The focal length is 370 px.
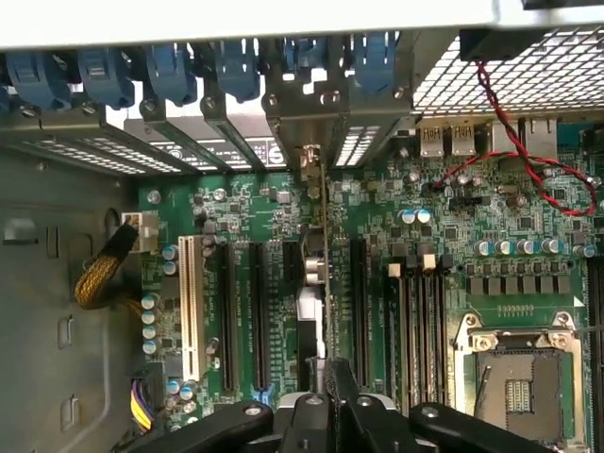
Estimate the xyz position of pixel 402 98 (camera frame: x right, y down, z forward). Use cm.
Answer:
(3.3, -4.3, 12.0)

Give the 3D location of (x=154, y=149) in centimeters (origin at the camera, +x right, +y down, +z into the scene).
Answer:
(-6.6, -3.7, 16.6)

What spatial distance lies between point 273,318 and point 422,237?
0.10 m

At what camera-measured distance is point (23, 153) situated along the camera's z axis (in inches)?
5.90

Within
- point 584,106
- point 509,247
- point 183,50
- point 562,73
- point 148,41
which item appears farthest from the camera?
point 509,247

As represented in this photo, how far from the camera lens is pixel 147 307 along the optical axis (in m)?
0.23

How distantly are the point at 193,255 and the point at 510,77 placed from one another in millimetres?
180

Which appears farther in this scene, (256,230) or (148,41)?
(256,230)

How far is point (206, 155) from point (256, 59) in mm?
78

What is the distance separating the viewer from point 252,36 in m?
0.08

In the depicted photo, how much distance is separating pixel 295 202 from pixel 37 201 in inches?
5.21

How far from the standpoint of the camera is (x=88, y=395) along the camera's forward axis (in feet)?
0.62

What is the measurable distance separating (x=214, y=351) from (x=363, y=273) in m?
0.10

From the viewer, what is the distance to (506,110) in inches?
7.53

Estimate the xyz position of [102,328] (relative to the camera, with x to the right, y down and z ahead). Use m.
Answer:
(-0.109, 0.054, 0.203)

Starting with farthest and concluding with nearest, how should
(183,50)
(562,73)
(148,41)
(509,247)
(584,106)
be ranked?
(509,247) → (584,106) → (562,73) → (183,50) → (148,41)

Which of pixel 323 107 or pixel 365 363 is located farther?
pixel 365 363

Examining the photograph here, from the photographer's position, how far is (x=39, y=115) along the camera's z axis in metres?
0.12

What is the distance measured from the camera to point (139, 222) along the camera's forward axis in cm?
20.9

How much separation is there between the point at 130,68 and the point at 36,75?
0.085ft

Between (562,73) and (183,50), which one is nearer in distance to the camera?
(183,50)

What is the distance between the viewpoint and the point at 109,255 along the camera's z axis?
16.9 cm

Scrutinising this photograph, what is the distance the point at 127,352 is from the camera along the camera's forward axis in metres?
0.23
